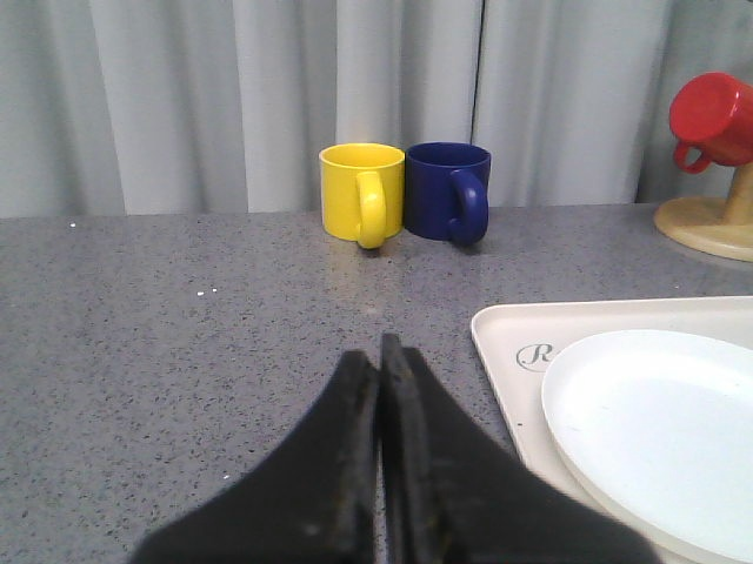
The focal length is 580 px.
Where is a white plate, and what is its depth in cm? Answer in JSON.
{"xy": [650, 408], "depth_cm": 37.1}
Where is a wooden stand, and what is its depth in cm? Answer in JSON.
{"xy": [714, 226], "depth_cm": 61.2}
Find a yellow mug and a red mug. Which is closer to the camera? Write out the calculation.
Yellow mug: at (361, 173), depth ≈ 56.4 cm
Red mug: at (712, 108), depth ≈ 51.1 cm
Depths: 51.1 < 56.4
Closer to the camera: red mug
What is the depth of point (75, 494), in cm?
31.2
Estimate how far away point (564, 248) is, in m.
0.589
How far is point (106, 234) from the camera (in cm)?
61.5
